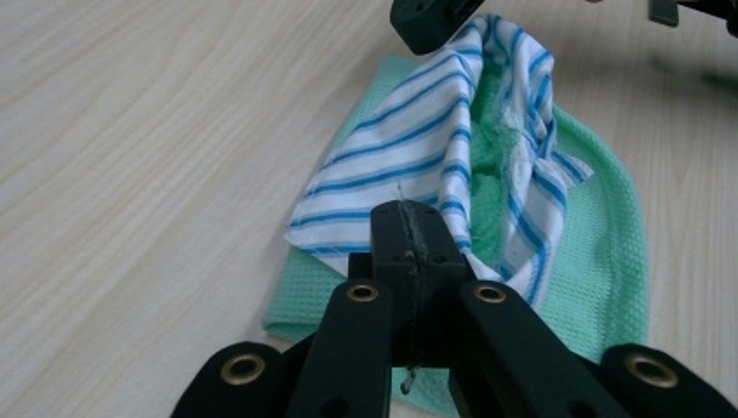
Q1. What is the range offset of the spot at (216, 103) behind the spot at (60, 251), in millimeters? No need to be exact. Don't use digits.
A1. fifty millimetres

